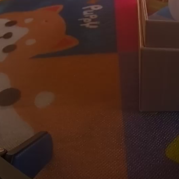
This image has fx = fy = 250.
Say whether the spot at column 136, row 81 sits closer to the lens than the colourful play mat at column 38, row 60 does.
Yep.
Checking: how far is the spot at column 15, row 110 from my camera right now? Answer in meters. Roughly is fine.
0.19
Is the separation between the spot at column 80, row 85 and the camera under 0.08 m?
Nope.
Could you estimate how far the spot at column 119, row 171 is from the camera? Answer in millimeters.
140
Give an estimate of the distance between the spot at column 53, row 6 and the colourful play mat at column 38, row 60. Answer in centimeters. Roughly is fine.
13
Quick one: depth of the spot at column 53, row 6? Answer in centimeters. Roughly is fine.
33
